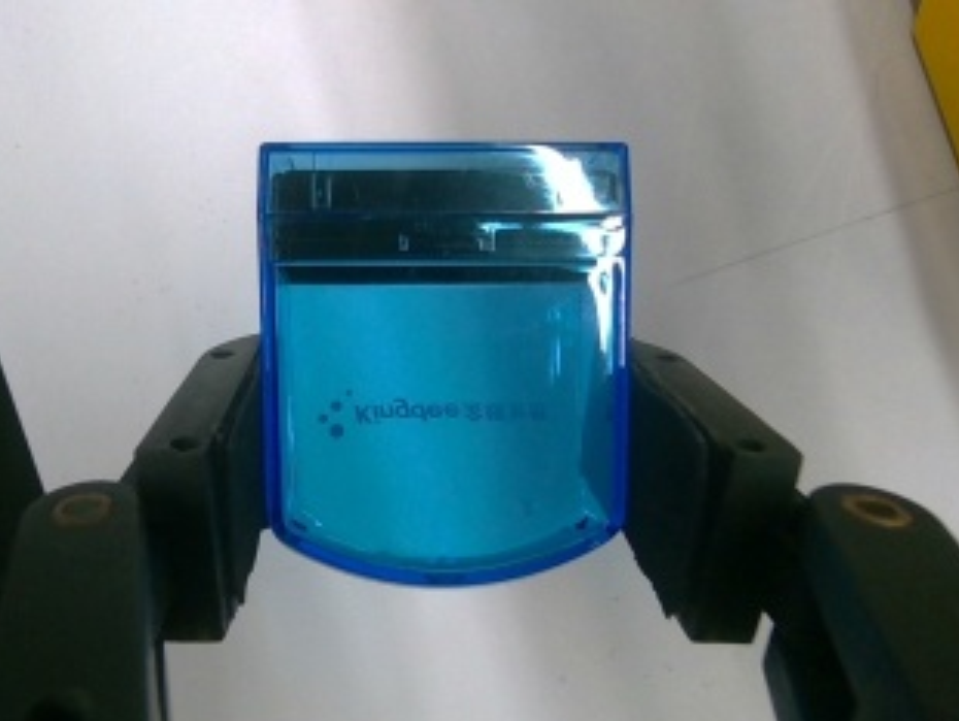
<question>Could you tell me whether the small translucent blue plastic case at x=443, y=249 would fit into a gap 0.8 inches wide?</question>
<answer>No.</answer>
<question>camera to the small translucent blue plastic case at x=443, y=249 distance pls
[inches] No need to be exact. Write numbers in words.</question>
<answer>Three inches.</answer>
